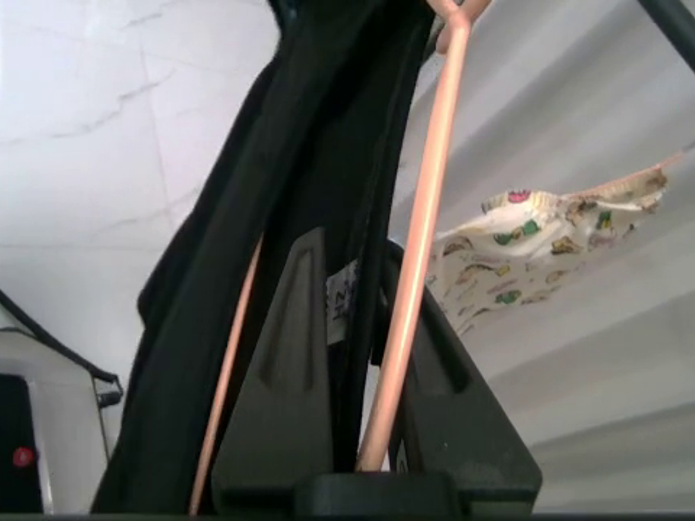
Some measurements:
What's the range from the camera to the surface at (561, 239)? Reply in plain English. The scene depth at the surface at (561, 239) is 58.0cm.
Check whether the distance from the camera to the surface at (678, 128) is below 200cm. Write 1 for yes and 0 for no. 1
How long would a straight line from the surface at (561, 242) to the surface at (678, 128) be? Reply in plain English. The surface at (561, 242) and the surface at (678, 128) are 72.9cm apart.
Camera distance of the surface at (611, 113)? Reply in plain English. The z-distance from the camera to the surface at (611, 113) is 120.0cm.
